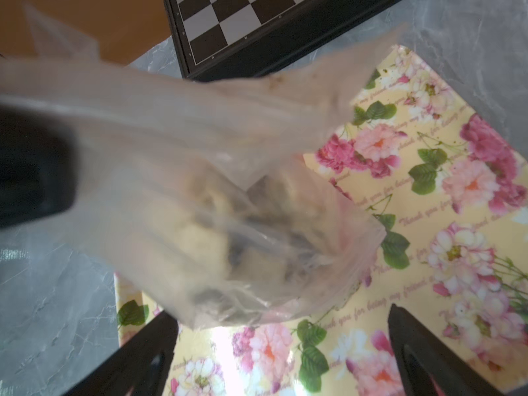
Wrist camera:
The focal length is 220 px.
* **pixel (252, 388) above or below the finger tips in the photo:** Below.
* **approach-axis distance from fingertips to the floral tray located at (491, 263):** 0.04 metres.
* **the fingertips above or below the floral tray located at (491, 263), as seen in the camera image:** Below.
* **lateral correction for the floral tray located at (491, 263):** Right.
